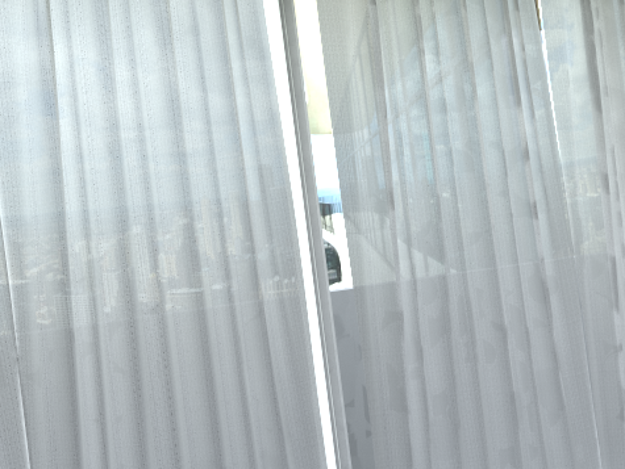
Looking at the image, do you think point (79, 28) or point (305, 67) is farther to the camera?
point (305, 67)

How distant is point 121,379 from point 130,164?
75 centimetres

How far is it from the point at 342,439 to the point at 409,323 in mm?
517

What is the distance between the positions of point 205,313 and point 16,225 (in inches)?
28.9

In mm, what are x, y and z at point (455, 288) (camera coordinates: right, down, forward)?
(572, 215, 4655)

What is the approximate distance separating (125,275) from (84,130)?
1.72 feet

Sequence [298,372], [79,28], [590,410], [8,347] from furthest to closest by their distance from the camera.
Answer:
1. [590,410]
2. [298,372]
3. [79,28]
4. [8,347]

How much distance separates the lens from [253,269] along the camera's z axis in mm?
4208

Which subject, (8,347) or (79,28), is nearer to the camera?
(8,347)

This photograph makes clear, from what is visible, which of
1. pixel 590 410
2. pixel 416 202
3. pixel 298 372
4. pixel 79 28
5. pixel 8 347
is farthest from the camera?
pixel 590 410

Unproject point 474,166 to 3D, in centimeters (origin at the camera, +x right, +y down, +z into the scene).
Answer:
(65, -28, 471)

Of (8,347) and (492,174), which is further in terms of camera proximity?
(492,174)

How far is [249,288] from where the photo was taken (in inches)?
166

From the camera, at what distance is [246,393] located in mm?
4188

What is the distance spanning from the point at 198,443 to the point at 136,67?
1.35m

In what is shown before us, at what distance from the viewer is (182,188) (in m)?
4.10

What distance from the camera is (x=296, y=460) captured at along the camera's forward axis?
169 inches

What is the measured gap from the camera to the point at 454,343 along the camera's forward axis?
4637mm

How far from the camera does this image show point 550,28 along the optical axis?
5006mm

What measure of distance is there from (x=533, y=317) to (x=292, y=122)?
1.31 meters

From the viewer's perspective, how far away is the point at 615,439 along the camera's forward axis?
4989 mm

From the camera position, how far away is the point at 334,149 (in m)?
4.42

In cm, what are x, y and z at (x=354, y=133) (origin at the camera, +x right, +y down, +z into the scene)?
(16, -39, 447)
